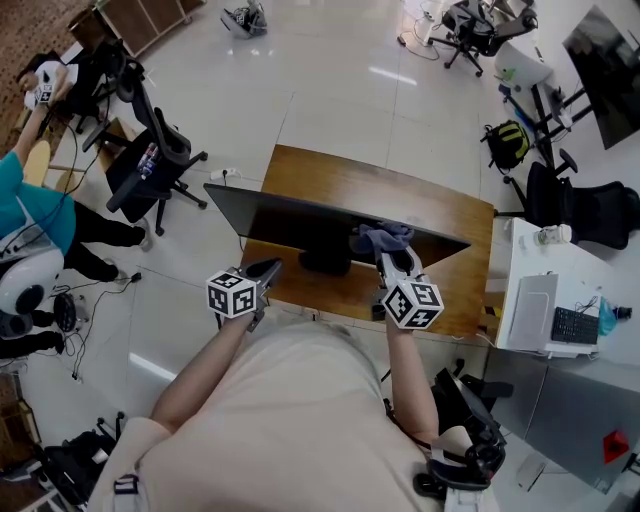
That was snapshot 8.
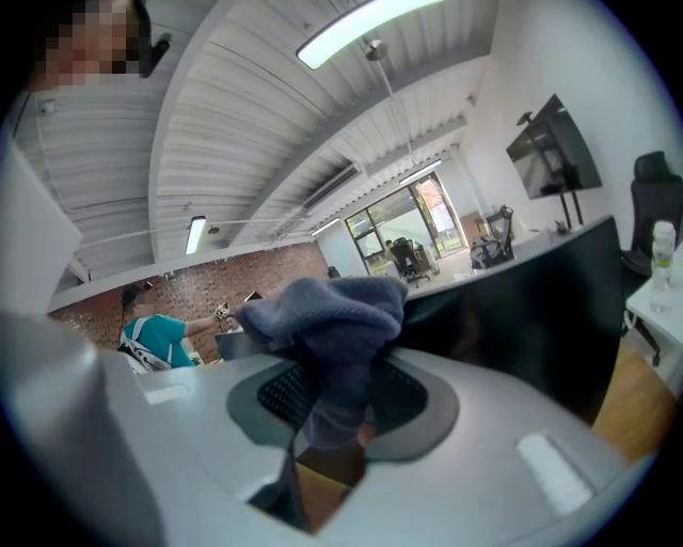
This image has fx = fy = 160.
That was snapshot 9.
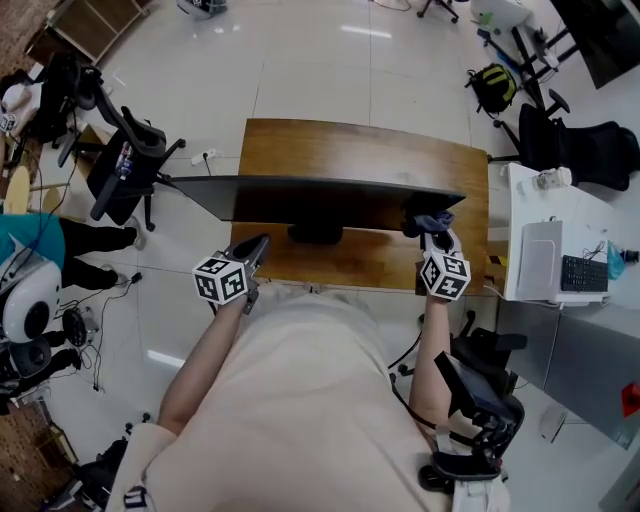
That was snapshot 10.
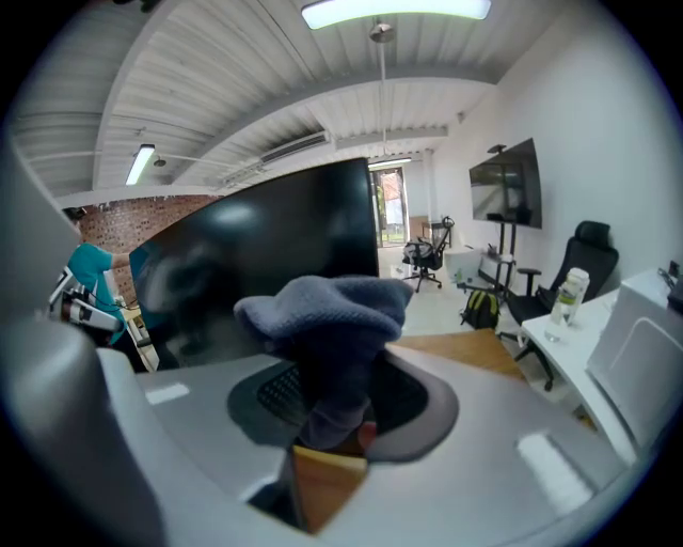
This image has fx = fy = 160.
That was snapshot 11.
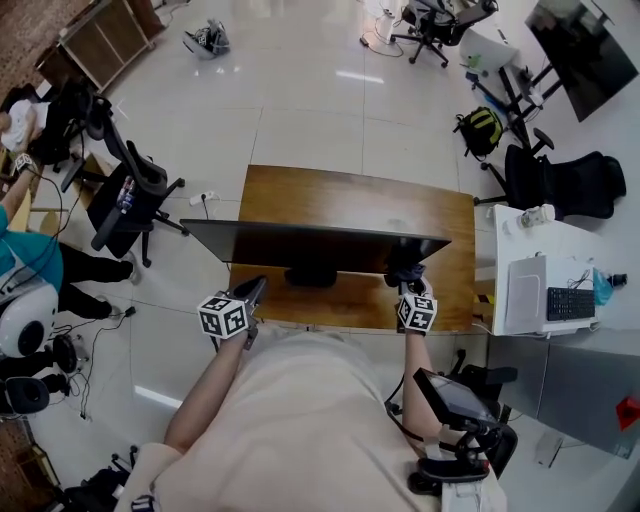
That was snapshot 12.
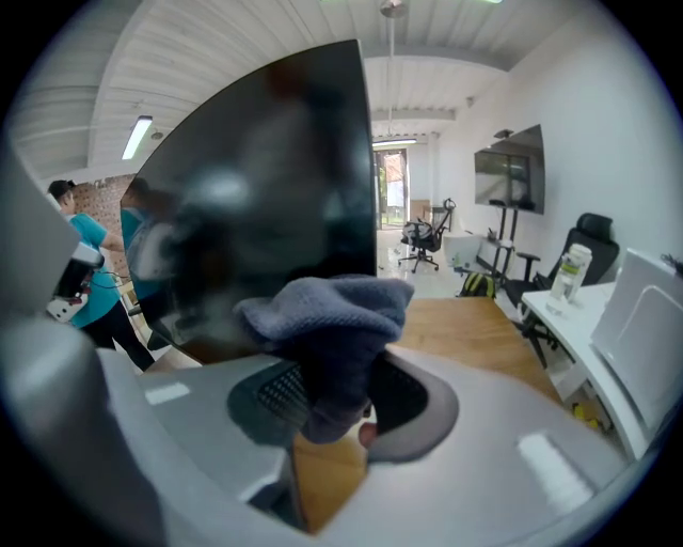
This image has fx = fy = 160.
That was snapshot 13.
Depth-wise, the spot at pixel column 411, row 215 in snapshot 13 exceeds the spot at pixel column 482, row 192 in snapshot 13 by 2.9 m.
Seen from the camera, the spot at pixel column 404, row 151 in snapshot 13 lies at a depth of 3.9 m.
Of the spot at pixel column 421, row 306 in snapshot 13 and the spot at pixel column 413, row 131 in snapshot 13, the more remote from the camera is the spot at pixel column 413, row 131 in snapshot 13.
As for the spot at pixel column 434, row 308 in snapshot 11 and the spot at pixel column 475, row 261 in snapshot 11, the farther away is the spot at pixel column 475, row 261 in snapshot 11.
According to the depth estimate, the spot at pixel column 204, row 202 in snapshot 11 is 3.0 m from the camera.
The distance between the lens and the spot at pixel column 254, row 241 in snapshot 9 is 4.1 m.
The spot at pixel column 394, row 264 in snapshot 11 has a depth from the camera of 3.4 m.
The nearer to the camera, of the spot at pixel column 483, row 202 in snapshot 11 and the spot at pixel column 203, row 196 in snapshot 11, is the spot at pixel column 483, row 202 in snapshot 11.
